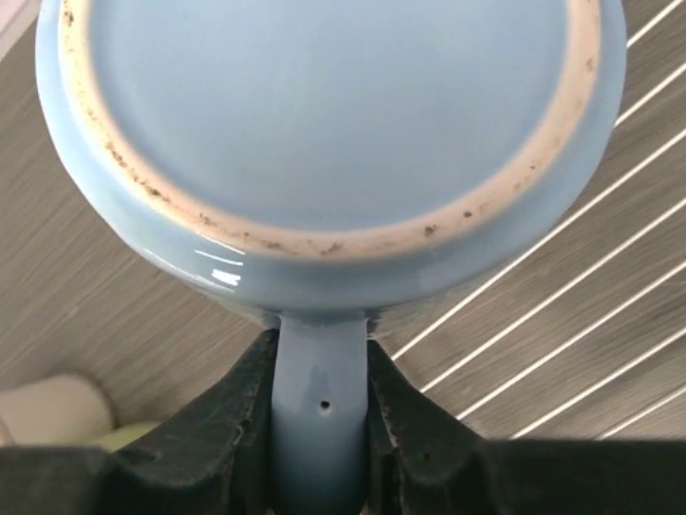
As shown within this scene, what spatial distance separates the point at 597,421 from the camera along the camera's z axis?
0.33 metres

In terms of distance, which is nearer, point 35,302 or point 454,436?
point 454,436

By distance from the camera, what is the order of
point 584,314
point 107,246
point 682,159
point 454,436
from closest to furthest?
point 454,436 < point 682,159 < point 584,314 < point 107,246

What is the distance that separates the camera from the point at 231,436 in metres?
0.08

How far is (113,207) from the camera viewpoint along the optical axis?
93mm

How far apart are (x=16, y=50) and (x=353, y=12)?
19.09 inches

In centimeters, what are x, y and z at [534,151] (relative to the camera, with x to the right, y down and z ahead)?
(3.0, -1.7, 9.3)

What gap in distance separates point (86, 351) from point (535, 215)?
46.6cm

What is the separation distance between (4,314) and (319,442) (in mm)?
515

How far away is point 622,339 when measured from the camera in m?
0.33

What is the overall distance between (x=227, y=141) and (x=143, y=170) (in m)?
0.01

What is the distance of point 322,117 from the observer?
3.73 inches

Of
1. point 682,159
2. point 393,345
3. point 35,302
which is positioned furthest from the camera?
point 35,302

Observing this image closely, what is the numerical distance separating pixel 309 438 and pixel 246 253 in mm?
33

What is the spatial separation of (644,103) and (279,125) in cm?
28.0

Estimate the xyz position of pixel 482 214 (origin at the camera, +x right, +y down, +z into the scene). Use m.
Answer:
(0.021, -0.007, 0.091)

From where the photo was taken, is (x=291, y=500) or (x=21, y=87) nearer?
(x=291, y=500)

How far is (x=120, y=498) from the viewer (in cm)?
4.0

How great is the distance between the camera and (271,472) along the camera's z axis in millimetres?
98

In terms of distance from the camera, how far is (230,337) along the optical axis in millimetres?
425

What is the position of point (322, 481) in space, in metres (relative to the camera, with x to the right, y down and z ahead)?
(-0.003, 0.037, 0.097)

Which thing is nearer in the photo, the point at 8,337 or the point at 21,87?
the point at 21,87

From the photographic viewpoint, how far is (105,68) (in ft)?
0.31
